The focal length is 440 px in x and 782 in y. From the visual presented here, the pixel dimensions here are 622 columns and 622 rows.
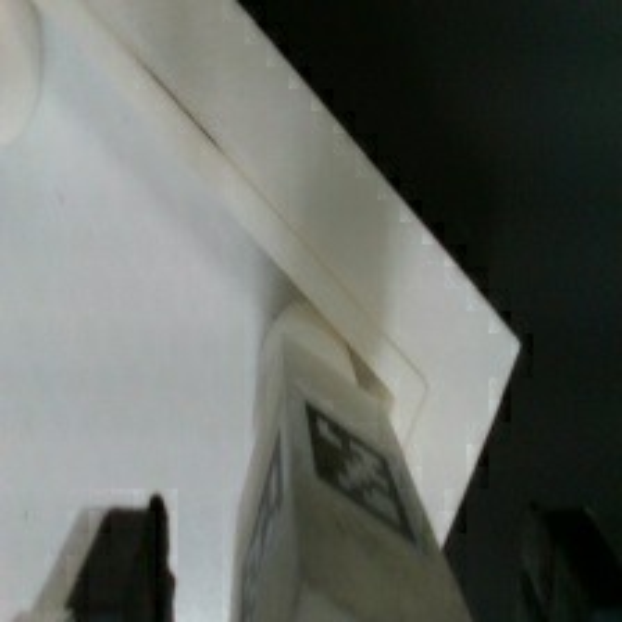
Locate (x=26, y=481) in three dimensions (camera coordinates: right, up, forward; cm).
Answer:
(-9.8, -3.4, 14.9)

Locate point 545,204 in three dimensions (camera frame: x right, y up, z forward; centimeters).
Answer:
(8.1, 2.0, 15.5)

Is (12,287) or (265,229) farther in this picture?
(12,287)

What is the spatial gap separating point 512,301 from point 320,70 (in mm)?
82

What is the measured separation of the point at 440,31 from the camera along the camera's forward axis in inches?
5.70

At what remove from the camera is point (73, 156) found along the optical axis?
0.454ft

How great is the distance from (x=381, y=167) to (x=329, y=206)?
3.4 centimetres

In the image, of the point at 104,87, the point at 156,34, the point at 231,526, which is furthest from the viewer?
the point at 231,526

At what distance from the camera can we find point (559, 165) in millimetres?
154

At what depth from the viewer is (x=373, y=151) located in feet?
0.483

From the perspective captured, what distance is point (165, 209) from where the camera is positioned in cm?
14.2

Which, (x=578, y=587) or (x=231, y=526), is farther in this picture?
(x=231, y=526)

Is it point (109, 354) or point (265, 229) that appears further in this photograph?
point (109, 354)

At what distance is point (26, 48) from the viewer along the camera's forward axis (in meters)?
0.129

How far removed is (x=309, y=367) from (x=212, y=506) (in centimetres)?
6.3

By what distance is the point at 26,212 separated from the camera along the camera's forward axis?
0.139m

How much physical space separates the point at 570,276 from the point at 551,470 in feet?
0.139

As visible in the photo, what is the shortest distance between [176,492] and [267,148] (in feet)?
0.260

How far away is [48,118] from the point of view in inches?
5.36

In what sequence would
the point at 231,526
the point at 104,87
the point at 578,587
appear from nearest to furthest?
the point at 578,587, the point at 104,87, the point at 231,526

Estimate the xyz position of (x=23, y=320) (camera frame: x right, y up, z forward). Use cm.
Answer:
(-9.5, -0.3, 14.3)

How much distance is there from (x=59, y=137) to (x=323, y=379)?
0.094 m

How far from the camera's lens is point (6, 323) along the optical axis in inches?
5.62
